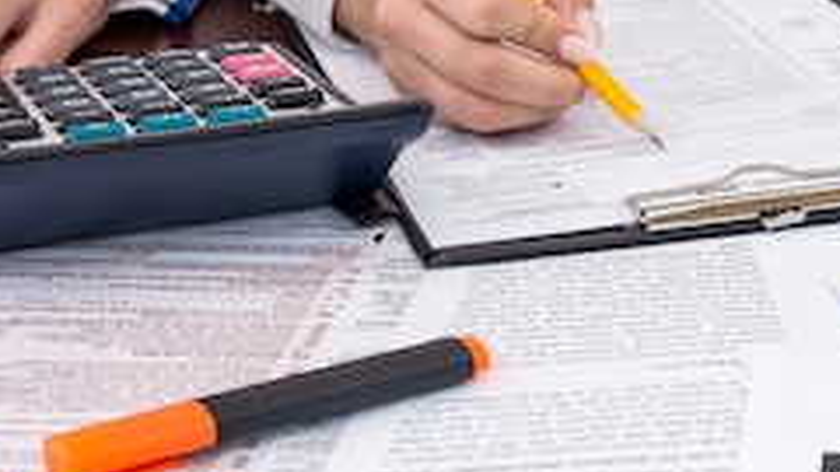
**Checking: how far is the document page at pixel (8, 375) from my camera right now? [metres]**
about 0.968 metres

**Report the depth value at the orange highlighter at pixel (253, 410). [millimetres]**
about 925 millimetres

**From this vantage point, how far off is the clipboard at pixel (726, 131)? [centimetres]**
about 115.6 centimetres

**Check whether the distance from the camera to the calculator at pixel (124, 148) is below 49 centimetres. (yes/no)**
no

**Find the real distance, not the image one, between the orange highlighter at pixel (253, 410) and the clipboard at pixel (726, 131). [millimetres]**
about 277 millimetres

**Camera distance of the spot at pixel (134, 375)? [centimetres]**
about 96.5 centimetres

